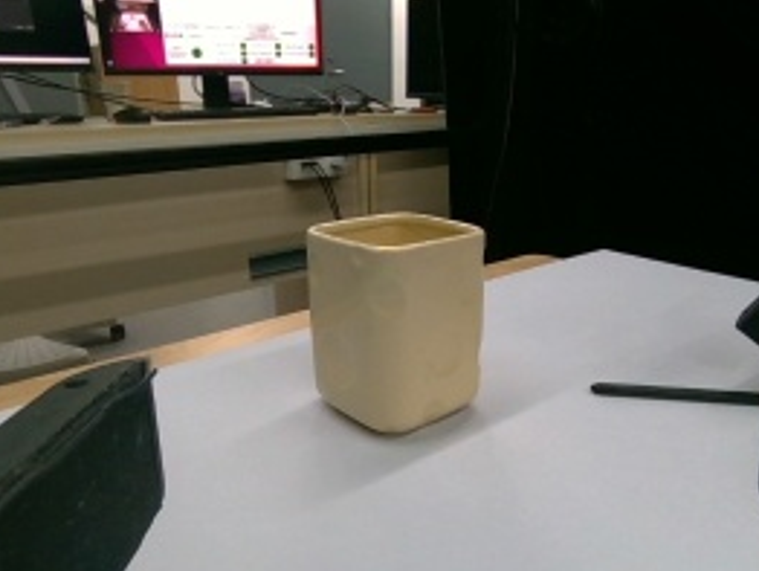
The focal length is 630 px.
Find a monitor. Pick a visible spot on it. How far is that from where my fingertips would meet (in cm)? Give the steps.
Where the fingertips would meet: at (445, 383), depth ≈ 11.4 cm
Monitor: at (210, 36), depth ≈ 171.2 cm
Forward = object depth - fingertip depth = 171.2 - 11.4 = 159.8 cm
Right of the fingertips ≈ -50.9 cm
Down from the fingertips ≈ -84.4 cm
Distance = sqrt(forward^2 + right^2 + down^2) = sqrt(159.8^2 + (-50.9)^2 + (-84.4)^2) = 187.8 cm
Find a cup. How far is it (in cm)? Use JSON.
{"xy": [398, 262], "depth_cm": 31.2}
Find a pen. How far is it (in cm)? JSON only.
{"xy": [754, 398], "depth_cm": 38.5}
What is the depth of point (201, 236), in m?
1.541
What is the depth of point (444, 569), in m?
0.258
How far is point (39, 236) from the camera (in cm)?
131.8
